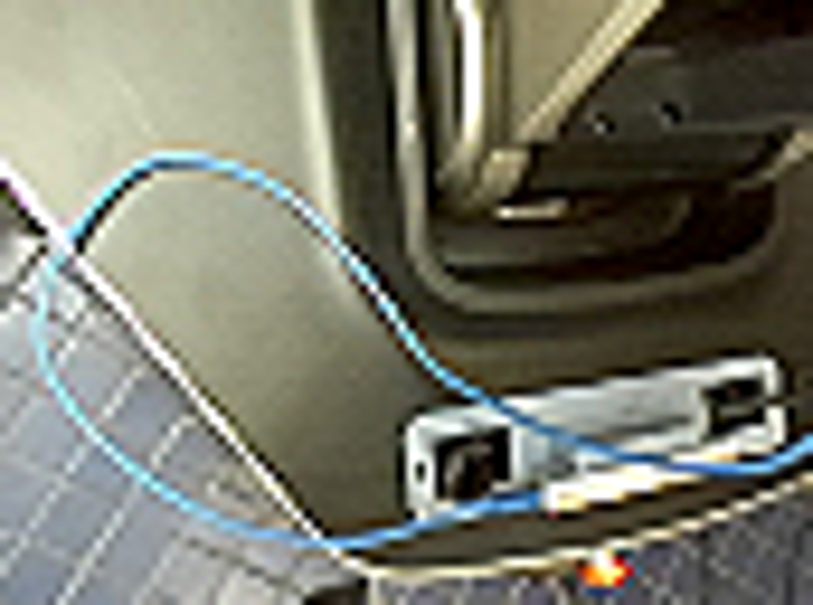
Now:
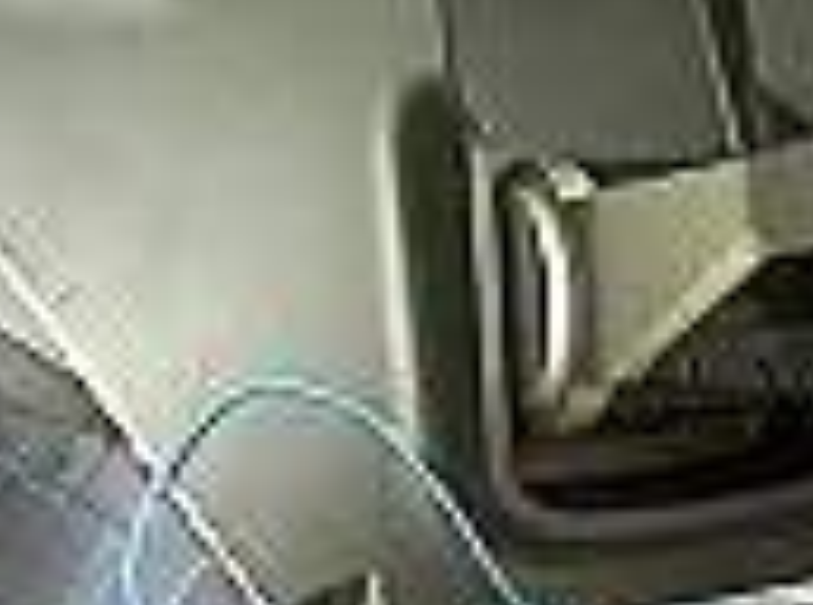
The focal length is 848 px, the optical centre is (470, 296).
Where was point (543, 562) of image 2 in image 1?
[466, 338]
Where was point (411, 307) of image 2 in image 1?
[326, 80]
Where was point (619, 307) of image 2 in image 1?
[533, 60]
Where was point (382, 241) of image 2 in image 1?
[294, 10]
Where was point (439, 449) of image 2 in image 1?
[355, 224]
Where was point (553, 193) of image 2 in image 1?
out of view
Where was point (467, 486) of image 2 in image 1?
[383, 259]
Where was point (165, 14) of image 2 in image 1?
out of view
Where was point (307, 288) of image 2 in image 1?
[214, 58]
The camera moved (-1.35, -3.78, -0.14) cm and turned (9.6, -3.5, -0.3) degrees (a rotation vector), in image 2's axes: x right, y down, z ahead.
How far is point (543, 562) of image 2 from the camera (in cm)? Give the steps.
Same point in image 1: (466, 338)
Lens distortion: small
With the camera's turn undone = (466, 338) rotated by (-9.6, 3.5, 0.3) degrees = (518, 483)
Disparity in y = 483 - 562 = -79 px
Pixels from centre = 483 - 296 = 187 px
Depth = (focal length * move down - pixels from centre * move ahead) / disparity = (848 * (-3.78) - 187 * (-0.14)) / (-79) = (-3205.44 - (-26.18)) / (-79) = -3179.26 / (-79) = 40.2 cm
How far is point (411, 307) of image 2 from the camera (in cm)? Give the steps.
Same point in image 1: (326, 80)
Lens distortion: small
With the camera's turn undone = (326, 80) rotated by (-9.6, 3.5, 0.3) degrees = (383, 227)
Disparity in y = 227 - 307 = -80 px
Pixels from centre = 227 - 296 = -69 px
Depth = (focal length * move down - pixels from centre * move ahead) / disparity = (848 * (-3.78) - (-69) * (-0.14)) / (-80) = (-3205.44 - 9.66) / (-80) = -3215.1 / (-80) = 40.2 cm
